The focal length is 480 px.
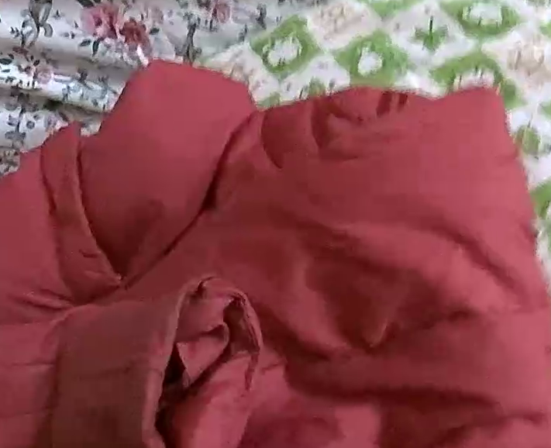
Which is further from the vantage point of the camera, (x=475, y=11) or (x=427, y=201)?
(x=475, y=11)

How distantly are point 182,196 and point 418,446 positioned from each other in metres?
0.175

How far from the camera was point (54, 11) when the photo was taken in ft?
0.998

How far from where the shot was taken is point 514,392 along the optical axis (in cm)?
11.6

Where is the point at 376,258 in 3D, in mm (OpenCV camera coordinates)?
(30, 9, 139)

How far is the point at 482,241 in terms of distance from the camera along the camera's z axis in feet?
0.440

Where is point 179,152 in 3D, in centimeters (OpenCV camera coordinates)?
(-4.9, -3.9, 25.1)

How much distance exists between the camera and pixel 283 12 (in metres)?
0.333

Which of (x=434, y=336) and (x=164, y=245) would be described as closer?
(x=434, y=336)

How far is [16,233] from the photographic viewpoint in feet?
0.942

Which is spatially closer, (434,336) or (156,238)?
(434,336)

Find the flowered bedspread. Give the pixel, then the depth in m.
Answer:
(9, 7), 0.293 m

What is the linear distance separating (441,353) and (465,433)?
23mm

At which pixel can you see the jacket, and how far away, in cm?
[366, 317], 14.0 cm

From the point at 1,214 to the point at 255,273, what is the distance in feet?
0.735

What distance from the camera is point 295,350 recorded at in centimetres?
14.9

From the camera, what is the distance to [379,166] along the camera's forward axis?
15.1 centimetres

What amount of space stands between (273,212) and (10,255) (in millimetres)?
218

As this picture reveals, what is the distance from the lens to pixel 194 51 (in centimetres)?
34.3
